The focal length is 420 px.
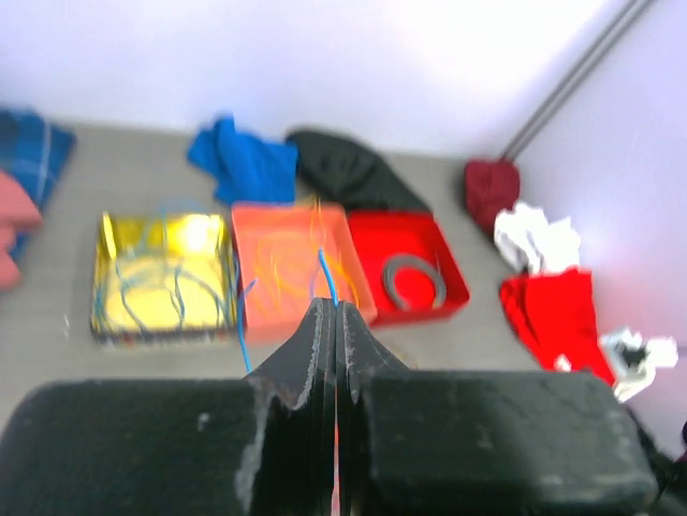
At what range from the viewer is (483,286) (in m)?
0.80

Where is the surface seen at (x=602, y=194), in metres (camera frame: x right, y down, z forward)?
(0.510, -0.131, 0.825)

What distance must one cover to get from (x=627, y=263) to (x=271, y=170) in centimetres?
68.0

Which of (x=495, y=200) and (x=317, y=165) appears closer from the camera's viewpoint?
(x=317, y=165)

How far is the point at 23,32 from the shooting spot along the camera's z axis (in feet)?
1.86

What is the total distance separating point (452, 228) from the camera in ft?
2.82

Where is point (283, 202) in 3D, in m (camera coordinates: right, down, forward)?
(-0.103, -0.098, 0.719)

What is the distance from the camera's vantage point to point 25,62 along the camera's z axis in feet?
1.96

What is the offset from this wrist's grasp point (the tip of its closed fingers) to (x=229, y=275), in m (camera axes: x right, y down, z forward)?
(-0.162, 0.004, 0.455)

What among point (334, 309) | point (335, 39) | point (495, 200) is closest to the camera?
point (334, 309)

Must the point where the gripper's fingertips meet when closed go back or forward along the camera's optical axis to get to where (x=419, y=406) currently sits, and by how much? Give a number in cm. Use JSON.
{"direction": "back", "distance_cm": 11.6}

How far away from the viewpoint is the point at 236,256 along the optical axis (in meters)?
0.59

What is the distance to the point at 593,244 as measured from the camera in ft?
2.77

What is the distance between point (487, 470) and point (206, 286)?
606 millimetres

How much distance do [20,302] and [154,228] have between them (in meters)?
0.18

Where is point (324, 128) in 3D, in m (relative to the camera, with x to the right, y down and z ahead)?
(-0.039, -0.262, 0.838)

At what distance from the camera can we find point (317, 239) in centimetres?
72.0

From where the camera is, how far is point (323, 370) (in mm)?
86

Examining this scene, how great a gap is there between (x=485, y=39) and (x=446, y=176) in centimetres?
29.0

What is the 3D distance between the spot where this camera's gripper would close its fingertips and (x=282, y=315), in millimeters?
481

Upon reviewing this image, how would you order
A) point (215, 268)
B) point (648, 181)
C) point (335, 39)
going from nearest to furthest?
point (215, 268)
point (335, 39)
point (648, 181)

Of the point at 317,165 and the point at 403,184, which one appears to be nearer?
the point at 317,165

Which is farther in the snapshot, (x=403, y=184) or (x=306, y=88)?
(x=403, y=184)

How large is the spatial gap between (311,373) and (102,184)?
0.68 meters

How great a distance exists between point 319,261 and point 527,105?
60.6cm

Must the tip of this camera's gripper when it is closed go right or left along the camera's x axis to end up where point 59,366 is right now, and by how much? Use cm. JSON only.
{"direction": "left", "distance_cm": 32.8}

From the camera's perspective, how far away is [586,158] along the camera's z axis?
0.85 meters
